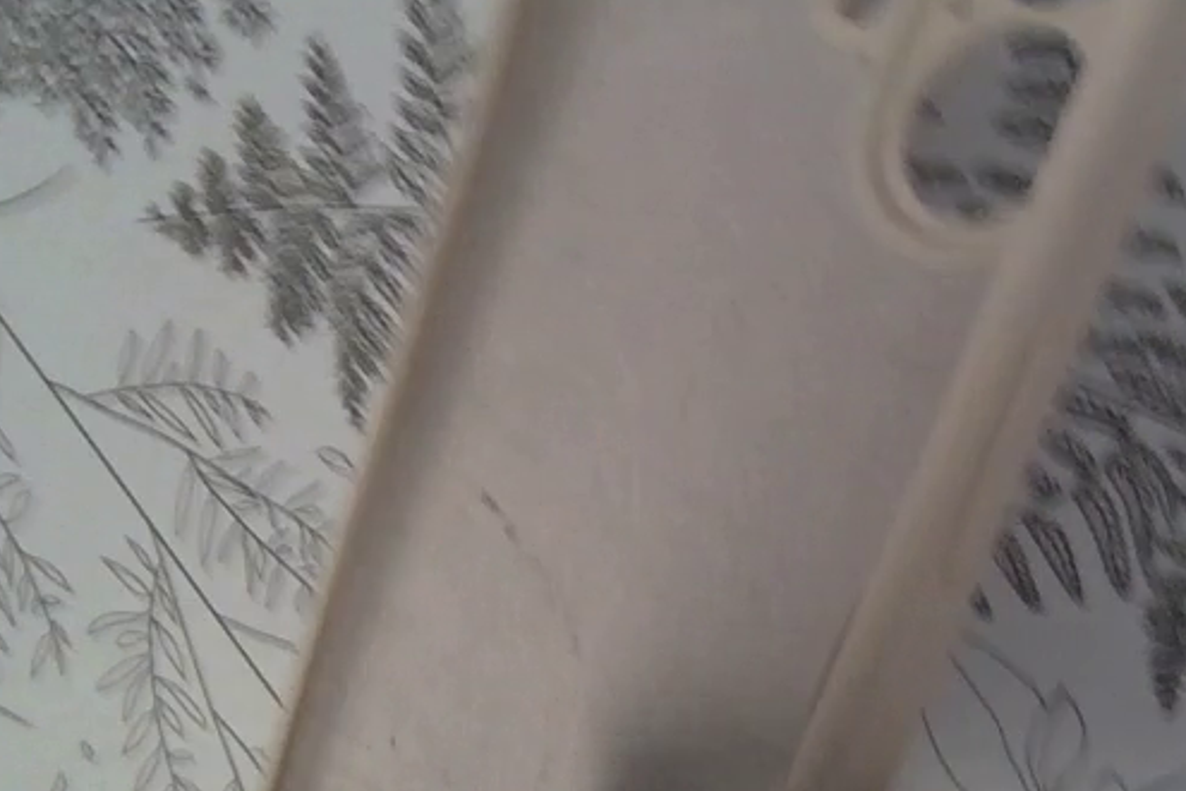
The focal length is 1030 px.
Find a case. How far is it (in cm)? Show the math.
Pixel: (655, 411)
Edge pixels: (406, 349), (992, 540)
Span in pixels = sqrt((992 - 406)**2 + (540 - 349)**2) = 616 px
Physical span ~ 7.5 cm
Distance = focal length * physical span / span in pixels = 1030 * 7.5 / 616 = 12.5 cm
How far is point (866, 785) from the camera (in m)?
0.124
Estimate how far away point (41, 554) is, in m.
0.144
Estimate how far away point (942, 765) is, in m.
0.121
